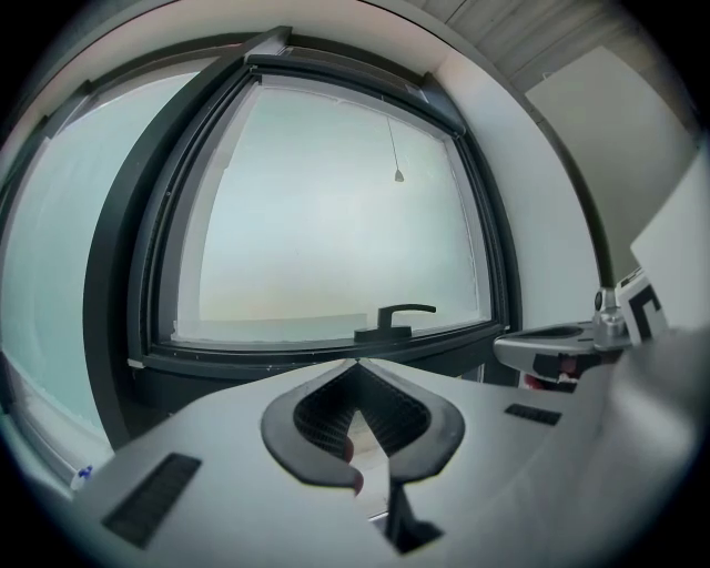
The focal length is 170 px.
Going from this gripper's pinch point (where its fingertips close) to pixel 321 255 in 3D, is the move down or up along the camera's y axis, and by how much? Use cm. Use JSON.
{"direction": "up", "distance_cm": 10.4}

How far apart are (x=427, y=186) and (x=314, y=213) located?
377 millimetres

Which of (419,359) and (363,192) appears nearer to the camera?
(419,359)

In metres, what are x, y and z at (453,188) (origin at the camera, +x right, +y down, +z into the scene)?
(0.363, -0.348, 0.518)

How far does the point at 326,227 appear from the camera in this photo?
32.6 cm

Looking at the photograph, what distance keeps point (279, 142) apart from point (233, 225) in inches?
9.36

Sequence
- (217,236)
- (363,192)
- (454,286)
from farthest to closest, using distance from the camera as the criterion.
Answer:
(454,286) > (363,192) > (217,236)

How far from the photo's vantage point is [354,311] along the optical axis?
323 mm

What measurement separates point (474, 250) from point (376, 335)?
461 millimetres

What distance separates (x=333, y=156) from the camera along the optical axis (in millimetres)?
355

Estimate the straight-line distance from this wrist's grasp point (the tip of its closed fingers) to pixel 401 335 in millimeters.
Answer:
217

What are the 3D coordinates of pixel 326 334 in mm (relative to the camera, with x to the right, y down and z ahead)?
(-51, 96, 298)

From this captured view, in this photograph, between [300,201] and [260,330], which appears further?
[300,201]

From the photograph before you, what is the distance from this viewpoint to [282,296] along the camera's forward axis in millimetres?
280

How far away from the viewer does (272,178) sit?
11.67 inches

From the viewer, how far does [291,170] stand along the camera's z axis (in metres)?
0.31

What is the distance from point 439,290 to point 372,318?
21.4 cm

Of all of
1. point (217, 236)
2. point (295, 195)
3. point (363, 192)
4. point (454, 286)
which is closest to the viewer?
point (217, 236)

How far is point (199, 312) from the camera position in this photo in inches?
8.80

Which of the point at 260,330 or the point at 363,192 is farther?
the point at 363,192

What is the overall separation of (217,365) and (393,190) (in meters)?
0.51

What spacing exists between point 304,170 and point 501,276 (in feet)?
1.99

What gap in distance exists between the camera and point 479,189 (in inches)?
17.91

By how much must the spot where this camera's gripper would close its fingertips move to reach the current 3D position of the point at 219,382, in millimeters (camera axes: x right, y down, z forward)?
(-191, 82, 60)

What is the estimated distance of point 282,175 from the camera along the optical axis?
30.5cm

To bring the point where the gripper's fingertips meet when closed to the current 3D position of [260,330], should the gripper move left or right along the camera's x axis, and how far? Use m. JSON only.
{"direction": "left", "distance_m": 0.169}

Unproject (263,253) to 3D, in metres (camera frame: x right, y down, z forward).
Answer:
(-0.163, -0.052, 0.277)
